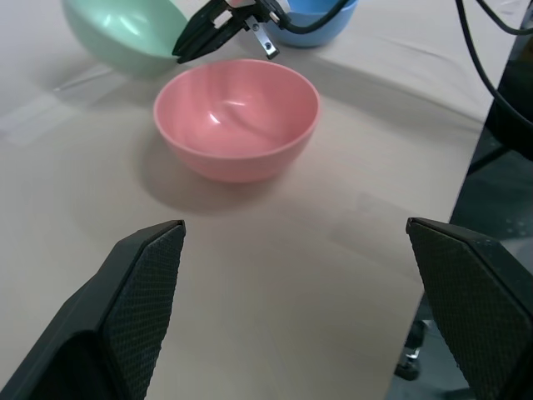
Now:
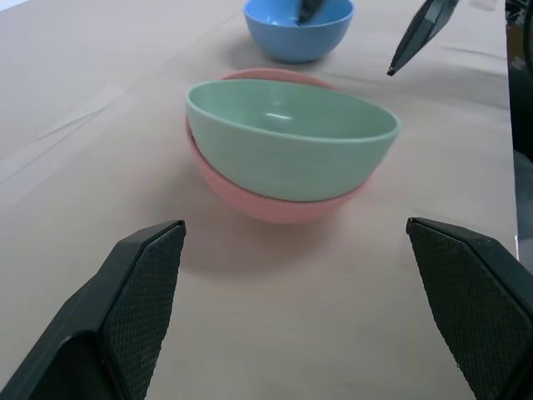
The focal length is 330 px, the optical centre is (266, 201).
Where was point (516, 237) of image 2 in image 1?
hidden
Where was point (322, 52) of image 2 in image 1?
[324, 39]
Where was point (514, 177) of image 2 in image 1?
[463, 172]
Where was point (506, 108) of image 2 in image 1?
[483, 111]
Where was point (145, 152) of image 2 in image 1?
[145, 112]
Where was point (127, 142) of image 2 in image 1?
[132, 101]
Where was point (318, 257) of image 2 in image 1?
[264, 213]
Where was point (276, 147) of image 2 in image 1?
moved
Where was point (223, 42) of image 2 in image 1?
hidden
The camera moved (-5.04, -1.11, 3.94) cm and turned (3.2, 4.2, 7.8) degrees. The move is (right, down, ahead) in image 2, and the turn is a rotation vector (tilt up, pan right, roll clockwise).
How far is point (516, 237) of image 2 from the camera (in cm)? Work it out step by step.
Match in image 1: hidden, so can't triangulate
Estimated depth ≈ 21.3 cm
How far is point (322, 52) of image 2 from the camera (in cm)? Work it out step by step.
Match in image 1: (324, 39)
Lens distortion: small
Without the rotation = (324, 39) rotated by (-3.2, -4.2, -7.8) degrees = (278, 58)
Shift in x = 278 - 322 = -44 px
Pixels from centre = 278 - 266 = 12 px
Depth = (focal length · move right - pixels from centre · move ahead) / shift = (330 · (-5.04) - 12 · 3.94) / (-44) = (-1663.2 - 47.28) / (-44) = -1710.48 / (-44) = 38.9 cm
